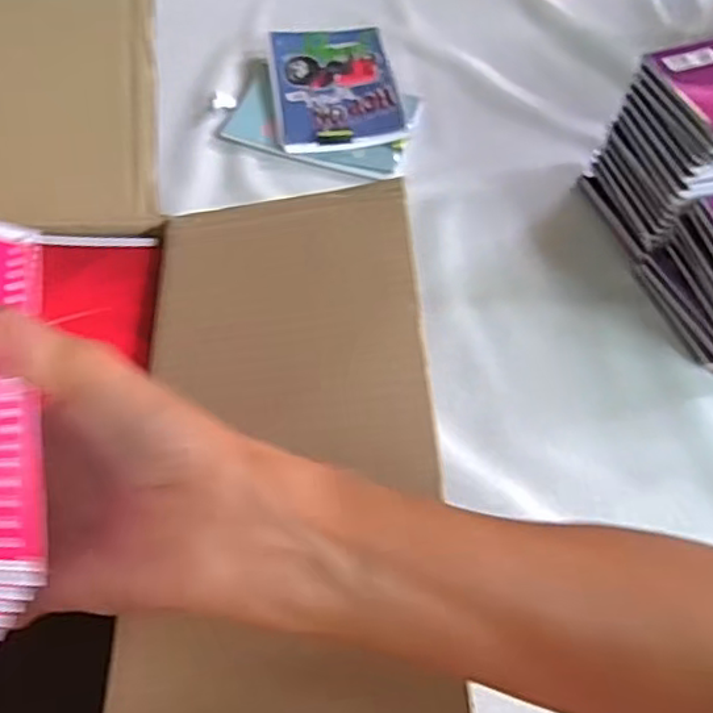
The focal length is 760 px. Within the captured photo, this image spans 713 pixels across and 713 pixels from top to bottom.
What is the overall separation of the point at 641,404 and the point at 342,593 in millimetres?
590

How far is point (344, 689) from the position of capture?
29.0 cm

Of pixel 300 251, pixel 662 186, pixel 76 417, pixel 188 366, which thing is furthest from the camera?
pixel 662 186

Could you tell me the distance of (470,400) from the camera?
2.471ft

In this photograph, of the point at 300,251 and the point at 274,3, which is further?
the point at 274,3

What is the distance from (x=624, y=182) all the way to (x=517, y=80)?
27.1 centimetres

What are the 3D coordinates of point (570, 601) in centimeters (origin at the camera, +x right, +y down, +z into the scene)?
(6.3, 7.3, 24.8)

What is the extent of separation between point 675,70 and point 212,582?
73.5cm

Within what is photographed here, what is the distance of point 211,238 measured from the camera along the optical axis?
0.427 metres

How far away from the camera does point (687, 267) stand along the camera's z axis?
0.795m

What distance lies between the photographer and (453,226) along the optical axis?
874 mm

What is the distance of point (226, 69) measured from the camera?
99.7 centimetres

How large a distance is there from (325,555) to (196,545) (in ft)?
0.128

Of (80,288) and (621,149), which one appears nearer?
(80,288)

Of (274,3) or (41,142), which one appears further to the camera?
(274,3)

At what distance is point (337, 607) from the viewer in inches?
9.30

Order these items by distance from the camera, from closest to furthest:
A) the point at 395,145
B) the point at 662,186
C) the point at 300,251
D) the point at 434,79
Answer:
the point at 300,251 < the point at 662,186 < the point at 395,145 < the point at 434,79

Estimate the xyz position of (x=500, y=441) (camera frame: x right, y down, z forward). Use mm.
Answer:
(128, 76, 732)

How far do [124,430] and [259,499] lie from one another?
46 mm

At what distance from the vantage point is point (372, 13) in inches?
44.10

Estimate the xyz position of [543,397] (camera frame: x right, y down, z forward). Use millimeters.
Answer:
(174, 37, 760)

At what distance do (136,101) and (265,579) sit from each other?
31.0 cm

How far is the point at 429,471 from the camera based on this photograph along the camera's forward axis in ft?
1.110
